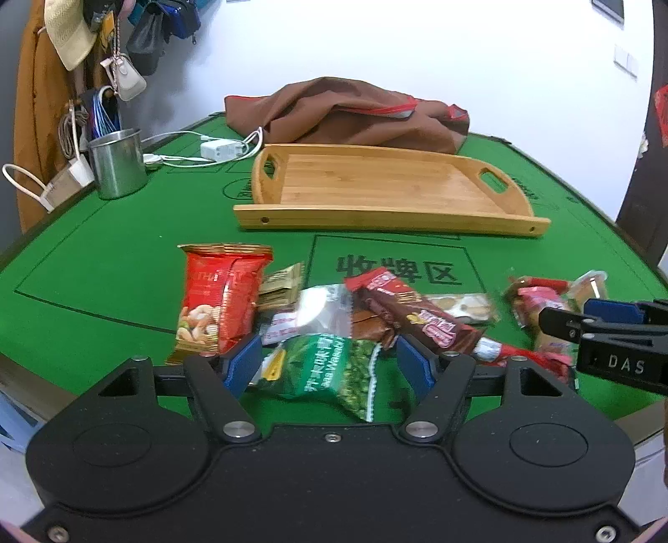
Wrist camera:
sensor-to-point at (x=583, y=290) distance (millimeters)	219
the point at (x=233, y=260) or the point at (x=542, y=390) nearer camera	point at (x=542, y=390)
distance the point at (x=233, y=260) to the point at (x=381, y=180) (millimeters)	293
